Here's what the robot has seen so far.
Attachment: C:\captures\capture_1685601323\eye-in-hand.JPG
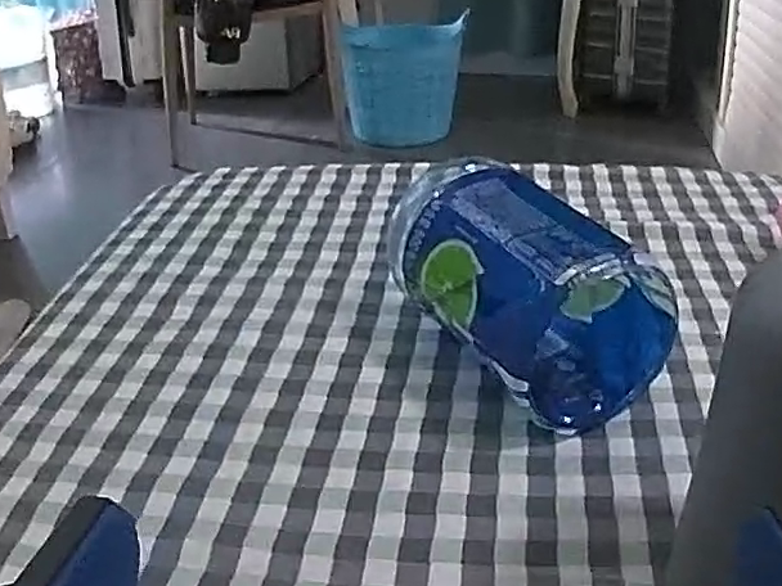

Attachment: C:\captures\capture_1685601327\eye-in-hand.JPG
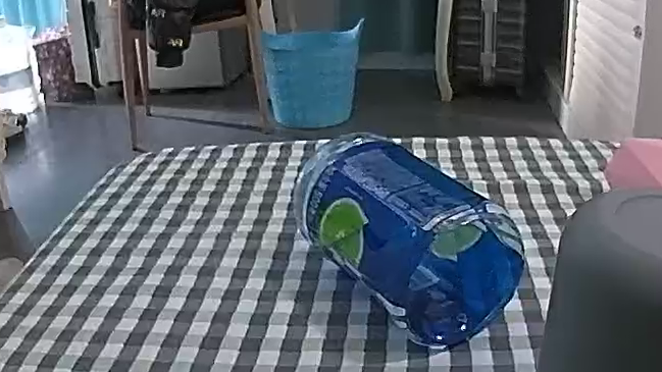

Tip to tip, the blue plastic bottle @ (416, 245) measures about 12.1 cm.
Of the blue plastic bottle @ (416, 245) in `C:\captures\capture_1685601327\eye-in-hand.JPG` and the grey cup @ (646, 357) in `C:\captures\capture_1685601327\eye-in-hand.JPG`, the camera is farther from the blue plastic bottle.
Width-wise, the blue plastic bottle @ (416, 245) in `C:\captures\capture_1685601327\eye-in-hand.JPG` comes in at 6.3 cm.
